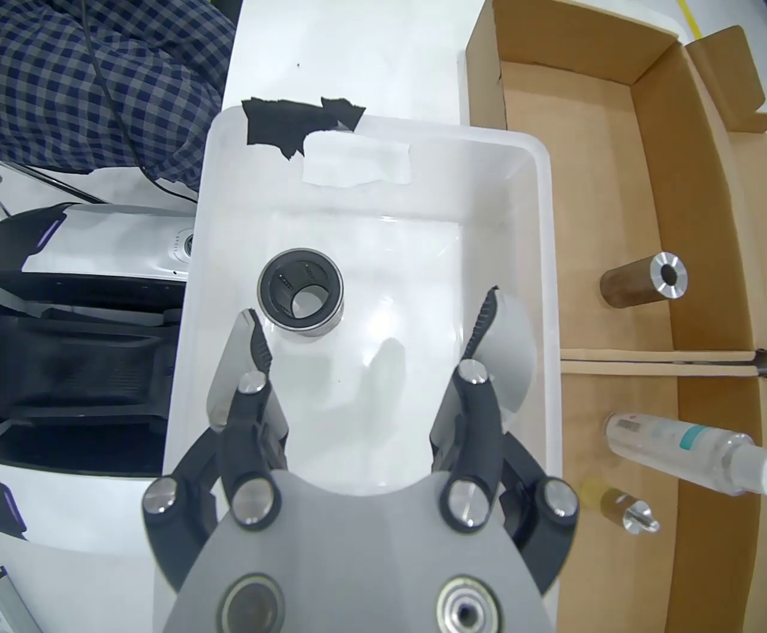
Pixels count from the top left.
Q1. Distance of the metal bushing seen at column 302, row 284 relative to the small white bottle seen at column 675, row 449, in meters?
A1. Approximately 0.286 m.

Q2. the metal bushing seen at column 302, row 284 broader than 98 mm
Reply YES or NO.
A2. NO

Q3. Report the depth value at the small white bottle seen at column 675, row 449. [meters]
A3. That's 0.177 m.

